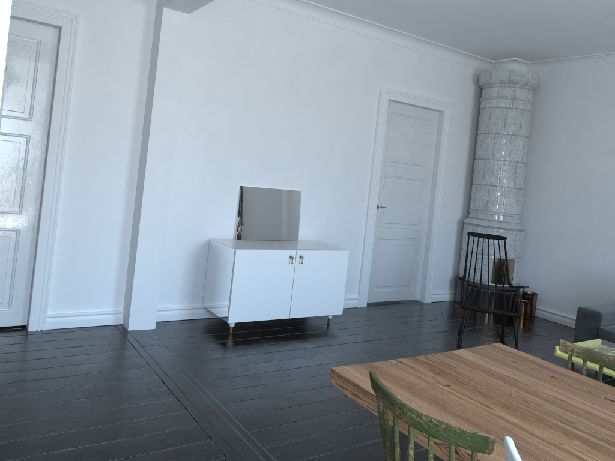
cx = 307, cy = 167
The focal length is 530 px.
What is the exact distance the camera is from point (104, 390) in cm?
319

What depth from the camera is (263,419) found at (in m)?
3.04

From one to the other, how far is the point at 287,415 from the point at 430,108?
4.19 m

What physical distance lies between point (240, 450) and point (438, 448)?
147cm

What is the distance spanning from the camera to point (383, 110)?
19.4 ft

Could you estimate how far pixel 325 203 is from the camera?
5.57 m

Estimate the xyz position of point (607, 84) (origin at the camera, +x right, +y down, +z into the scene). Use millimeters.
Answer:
(3365, -933, 5932)

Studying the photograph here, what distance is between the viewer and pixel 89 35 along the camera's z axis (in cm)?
420

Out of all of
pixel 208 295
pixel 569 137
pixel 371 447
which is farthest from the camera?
pixel 569 137

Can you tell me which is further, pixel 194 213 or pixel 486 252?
pixel 486 252

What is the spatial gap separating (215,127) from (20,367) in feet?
7.92

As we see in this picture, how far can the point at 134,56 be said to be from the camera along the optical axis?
4.40 metres

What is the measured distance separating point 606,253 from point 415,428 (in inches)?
206

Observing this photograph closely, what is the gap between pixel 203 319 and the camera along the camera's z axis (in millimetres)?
4840

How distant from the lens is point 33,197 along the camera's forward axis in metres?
4.09

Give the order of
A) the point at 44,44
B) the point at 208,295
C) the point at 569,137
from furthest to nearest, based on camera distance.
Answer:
the point at 569,137 → the point at 208,295 → the point at 44,44

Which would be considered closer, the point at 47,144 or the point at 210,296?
the point at 47,144

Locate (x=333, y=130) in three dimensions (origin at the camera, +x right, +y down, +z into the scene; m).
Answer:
(0.28, -0.39, 5.58)

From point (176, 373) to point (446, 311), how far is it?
142 inches

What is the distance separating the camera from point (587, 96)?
610 cm

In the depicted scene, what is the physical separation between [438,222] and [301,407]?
374cm

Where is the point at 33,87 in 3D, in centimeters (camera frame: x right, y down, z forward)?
(-210, -61, 405)
